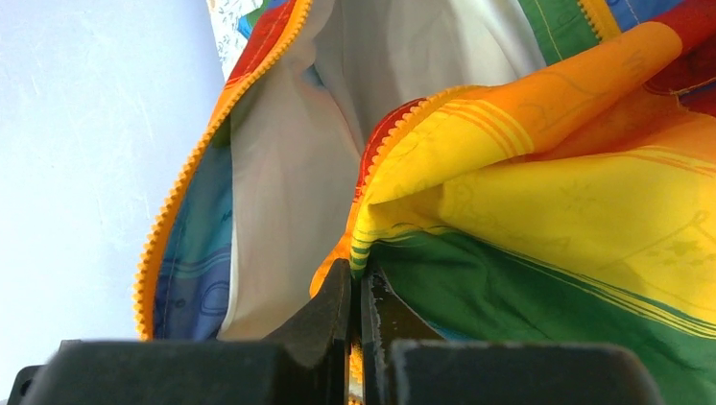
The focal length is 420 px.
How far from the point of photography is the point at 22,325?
1.920 feet

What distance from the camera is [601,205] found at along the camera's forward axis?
0.138m

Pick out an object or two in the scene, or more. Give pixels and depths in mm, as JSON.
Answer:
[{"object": "jacket", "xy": [563, 203], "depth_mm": 139}]

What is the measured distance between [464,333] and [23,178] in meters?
0.685

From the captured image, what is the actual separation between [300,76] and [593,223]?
13.4 cm

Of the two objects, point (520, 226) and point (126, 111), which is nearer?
point (520, 226)

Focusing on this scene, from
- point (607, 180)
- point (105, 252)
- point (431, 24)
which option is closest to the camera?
point (607, 180)

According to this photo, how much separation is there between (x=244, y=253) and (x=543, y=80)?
12.0cm

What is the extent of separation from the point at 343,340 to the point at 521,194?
0.290 ft

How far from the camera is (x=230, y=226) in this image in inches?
6.31

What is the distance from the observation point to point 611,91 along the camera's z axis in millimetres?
138

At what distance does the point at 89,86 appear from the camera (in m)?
0.639

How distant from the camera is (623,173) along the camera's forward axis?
0.136 m

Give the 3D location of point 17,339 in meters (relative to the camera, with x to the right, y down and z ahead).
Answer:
(-0.487, 0.196, 0.582)

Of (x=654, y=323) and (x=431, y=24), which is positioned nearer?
(x=654, y=323)

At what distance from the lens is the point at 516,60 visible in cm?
20.1

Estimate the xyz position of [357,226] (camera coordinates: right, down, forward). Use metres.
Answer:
(0.000, 0.008, 0.126)

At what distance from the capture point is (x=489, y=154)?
0.425ft
